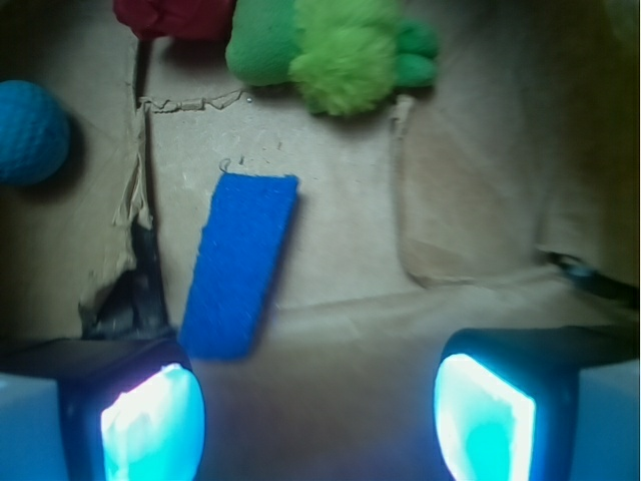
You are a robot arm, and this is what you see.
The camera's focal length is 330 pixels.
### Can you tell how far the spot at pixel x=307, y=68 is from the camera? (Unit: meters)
0.110 meters

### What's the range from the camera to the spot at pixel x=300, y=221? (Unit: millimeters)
138 millimeters

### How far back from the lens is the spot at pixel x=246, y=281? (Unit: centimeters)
11.8 centimeters

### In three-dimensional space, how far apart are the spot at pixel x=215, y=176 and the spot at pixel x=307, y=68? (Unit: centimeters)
5.7 centimeters

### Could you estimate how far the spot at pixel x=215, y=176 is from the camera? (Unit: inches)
5.5 inches

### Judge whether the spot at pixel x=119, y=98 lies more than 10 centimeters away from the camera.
yes

